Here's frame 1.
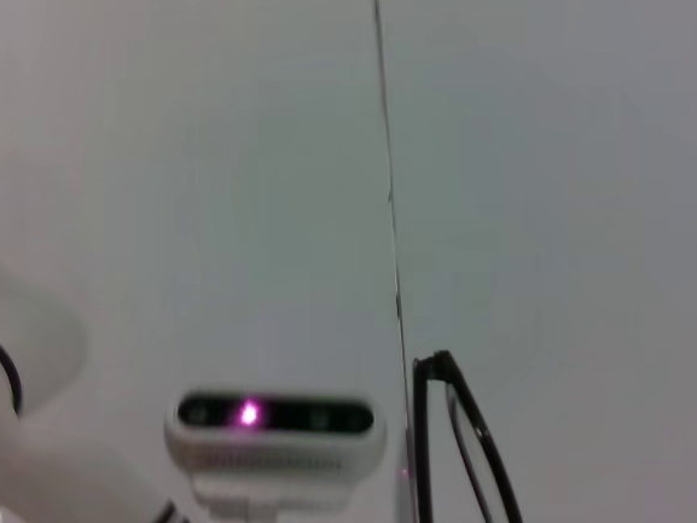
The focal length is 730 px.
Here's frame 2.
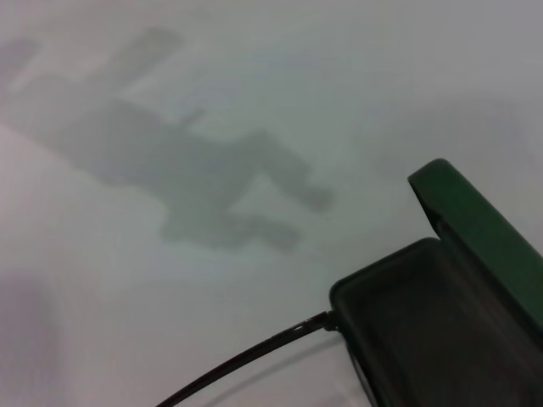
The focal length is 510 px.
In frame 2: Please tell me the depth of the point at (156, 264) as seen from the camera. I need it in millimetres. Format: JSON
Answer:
{"result_mm": 382}
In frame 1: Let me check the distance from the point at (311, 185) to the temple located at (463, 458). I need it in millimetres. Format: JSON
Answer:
{"result_mm": 302}
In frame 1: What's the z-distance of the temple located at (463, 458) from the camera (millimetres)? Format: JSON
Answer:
{"result_mm": 712}
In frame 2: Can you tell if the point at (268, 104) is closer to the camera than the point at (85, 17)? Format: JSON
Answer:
{"result": true}
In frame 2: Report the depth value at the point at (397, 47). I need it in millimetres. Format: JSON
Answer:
{"result_mm": 423}
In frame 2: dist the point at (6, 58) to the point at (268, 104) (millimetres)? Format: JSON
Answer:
{"result_mm": 272}
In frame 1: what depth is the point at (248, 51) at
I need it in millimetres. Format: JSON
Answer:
{"result_mm": 712}
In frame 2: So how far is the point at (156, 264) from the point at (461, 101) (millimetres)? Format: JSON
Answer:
{"result_mm": 261}
